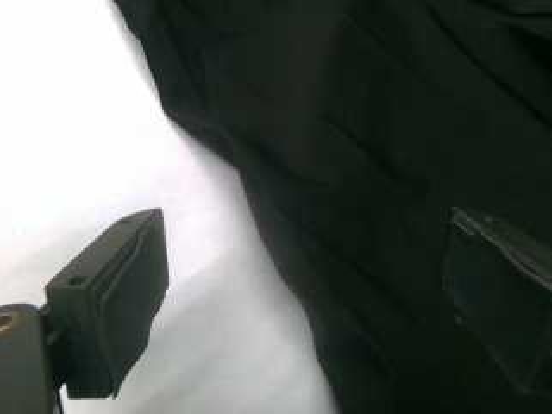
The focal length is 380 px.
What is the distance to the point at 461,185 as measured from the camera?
0.541 ft

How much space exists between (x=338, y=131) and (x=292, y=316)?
79mm

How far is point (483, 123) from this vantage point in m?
0.18

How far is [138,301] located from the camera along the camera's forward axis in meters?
0.08

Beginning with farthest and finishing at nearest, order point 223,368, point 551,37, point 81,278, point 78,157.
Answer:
point 551,37 → point 78,157 → point 223,368 → point 81,278

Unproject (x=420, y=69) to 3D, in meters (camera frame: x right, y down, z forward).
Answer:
(0.074, -0.070, 0.193)

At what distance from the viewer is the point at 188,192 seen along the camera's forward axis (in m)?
0.15

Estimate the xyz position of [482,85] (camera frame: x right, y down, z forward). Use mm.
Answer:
(106, -62, 193)

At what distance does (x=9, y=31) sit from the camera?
17.0 centimetres

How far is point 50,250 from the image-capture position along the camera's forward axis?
12.7 cm

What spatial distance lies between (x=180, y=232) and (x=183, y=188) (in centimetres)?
1.8

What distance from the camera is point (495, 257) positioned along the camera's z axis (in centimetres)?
7.8

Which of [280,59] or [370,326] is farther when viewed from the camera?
[280,59]

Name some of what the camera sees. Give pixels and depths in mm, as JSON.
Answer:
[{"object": "fabric", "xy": [420, 104], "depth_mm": 182}]

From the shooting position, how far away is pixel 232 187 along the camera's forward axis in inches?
5.89

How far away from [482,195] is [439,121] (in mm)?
40

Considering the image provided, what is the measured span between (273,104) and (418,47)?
3.64 inches

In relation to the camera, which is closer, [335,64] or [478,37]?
[335,64]
